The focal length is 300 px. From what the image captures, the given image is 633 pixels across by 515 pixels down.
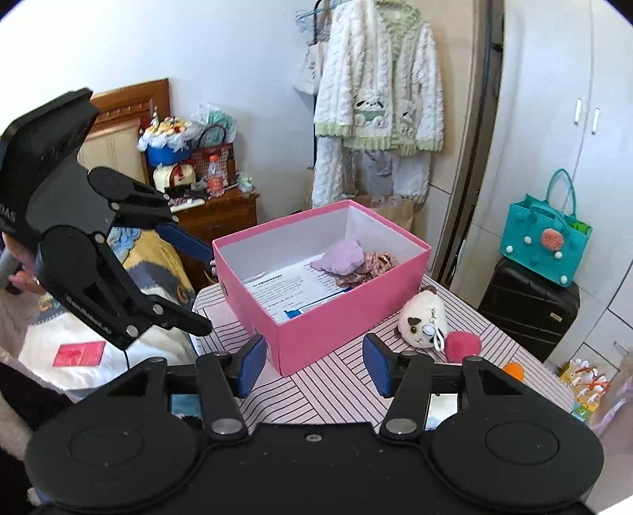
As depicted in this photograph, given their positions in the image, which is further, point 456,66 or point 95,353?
point 456,66

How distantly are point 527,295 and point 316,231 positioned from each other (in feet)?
2.371

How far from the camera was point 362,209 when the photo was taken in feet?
1.718

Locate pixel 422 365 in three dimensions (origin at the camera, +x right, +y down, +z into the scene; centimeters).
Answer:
(3.9, 3.3, 9.8)

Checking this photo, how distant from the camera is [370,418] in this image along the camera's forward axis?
31.9cm

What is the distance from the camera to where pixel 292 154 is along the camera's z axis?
1530 millimetres

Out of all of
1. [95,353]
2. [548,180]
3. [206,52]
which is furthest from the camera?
[206,52]

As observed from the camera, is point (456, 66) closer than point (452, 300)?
No

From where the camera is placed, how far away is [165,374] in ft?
0.283

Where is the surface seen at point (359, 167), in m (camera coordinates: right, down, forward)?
(0.261, -0.604, 1.579)

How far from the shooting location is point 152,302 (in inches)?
6.36

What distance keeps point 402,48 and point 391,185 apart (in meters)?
0.745

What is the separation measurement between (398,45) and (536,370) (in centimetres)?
108.0

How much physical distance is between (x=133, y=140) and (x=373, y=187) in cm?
123.2

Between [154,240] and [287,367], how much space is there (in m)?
0.902

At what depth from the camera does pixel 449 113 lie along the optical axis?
3.328 feet

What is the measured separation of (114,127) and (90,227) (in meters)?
1.215

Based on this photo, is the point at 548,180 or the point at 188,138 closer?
the point at 548,180

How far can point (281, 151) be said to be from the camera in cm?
149.2

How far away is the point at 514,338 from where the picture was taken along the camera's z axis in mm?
830

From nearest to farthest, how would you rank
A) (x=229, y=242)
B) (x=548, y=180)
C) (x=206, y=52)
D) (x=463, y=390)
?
1. (x=463, y=390)
2. (x=229, y=242)
3. (x=548, y=180)
4. (x=206, y=52)

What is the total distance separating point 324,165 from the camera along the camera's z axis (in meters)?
1.052

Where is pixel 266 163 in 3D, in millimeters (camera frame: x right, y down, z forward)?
(-253, -597, 1492)
